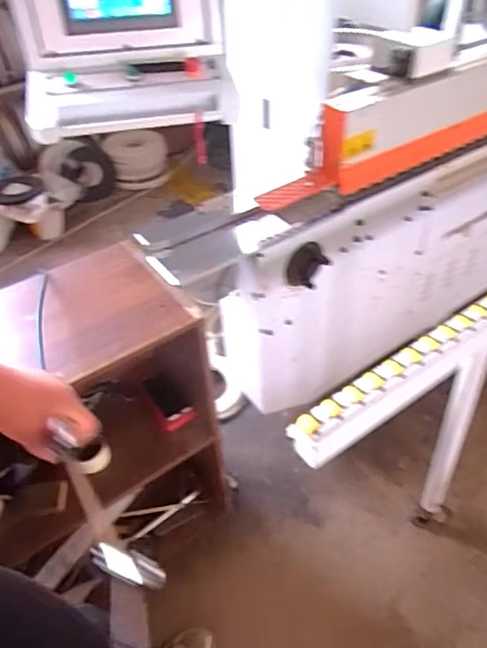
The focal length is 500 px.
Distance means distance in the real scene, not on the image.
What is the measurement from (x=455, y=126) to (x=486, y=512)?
3.810ft

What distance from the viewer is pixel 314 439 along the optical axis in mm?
811

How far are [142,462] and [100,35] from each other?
3.255 feet

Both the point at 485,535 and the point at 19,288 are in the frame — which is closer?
the point at 19,288

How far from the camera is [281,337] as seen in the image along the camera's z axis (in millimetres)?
1450

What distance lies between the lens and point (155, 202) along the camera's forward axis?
2791 mm

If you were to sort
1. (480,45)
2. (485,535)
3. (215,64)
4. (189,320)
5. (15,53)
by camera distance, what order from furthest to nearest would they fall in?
(15,53) → (485,535) → (480,45) → (215,64) → (189,320)

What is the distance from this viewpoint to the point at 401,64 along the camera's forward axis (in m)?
1.20

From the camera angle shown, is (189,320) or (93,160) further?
(93,160)

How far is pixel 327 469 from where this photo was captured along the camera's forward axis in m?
1.67

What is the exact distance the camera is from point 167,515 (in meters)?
1.53

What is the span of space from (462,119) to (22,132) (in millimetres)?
2116

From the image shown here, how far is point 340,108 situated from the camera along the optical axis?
1162mm

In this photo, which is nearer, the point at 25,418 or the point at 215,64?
the point at 25,418

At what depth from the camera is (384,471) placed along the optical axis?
1704 mm

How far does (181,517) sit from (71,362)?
788 mm

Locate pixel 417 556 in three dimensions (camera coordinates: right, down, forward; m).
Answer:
(0.504, 0.671, 1.470)

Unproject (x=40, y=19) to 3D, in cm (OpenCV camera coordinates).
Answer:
(-43.6, -65.3, 106.2)

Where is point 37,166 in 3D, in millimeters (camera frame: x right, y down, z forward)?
(-1068, -818, 2603)

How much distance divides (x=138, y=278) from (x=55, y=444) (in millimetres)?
549

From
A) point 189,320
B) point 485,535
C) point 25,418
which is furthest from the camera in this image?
point 485,535

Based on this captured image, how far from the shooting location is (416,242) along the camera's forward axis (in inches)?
61.19

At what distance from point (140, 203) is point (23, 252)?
26.26 inches
